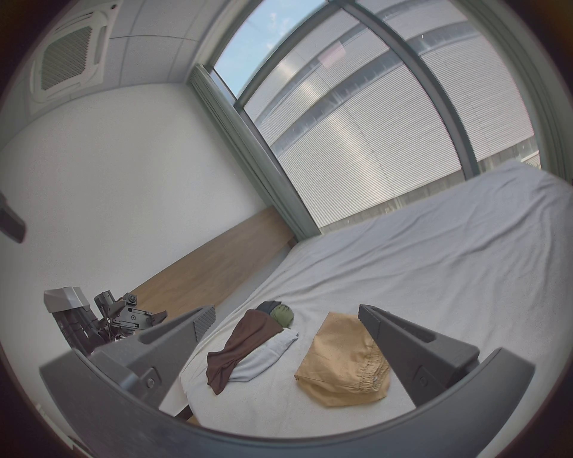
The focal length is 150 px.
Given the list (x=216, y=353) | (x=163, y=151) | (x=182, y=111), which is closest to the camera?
(x=216, y=353)

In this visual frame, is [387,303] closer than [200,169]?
Yes

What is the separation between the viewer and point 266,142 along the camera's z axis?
1.467 meters

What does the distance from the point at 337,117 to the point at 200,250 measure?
1423 mm

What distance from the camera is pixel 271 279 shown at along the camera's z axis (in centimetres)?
109.6

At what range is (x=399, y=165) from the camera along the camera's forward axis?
93.1 cm

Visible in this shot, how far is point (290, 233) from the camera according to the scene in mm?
1577

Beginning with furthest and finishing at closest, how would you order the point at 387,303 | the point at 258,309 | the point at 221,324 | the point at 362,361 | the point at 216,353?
the point at 221,324, the point at 258,309, the point at 216,353, the point at 387,303, the point at 362,361

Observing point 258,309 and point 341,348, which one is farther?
point 258,309

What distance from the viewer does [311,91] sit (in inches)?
39.68

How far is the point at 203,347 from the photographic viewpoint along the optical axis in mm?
662

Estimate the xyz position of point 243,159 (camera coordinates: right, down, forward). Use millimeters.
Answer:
(-427, -704, 1450)

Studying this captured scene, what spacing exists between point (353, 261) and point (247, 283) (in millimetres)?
790

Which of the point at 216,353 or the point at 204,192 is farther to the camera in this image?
the point at 204,192

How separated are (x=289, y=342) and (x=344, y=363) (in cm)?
24.4

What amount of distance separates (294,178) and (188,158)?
101.1 cm

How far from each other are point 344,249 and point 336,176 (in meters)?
0.661

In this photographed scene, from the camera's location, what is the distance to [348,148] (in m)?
1.090

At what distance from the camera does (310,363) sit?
328 mm

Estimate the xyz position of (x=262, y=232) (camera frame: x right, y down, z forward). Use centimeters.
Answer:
(-20.9, 2.7, 137.7)

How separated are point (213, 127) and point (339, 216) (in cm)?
167.0

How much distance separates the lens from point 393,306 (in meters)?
0.379

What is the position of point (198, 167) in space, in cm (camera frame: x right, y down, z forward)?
(-77.8, -54.6, 120.6)
